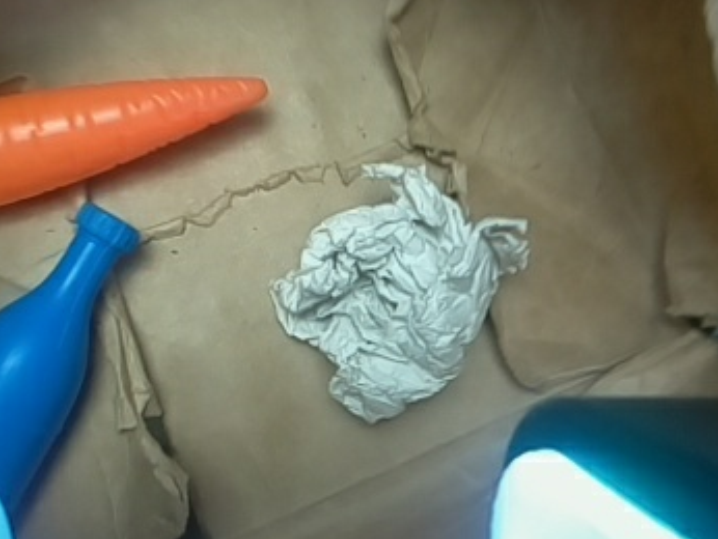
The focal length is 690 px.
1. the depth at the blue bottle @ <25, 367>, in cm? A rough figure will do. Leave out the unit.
16
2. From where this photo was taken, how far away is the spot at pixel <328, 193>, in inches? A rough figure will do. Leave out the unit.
8
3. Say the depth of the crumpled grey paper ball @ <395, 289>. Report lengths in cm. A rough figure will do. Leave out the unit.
18
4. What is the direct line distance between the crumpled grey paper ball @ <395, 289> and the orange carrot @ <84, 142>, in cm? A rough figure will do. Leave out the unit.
9
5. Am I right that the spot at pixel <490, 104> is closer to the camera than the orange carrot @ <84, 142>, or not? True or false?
False
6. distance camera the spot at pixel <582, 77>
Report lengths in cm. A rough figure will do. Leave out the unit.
22
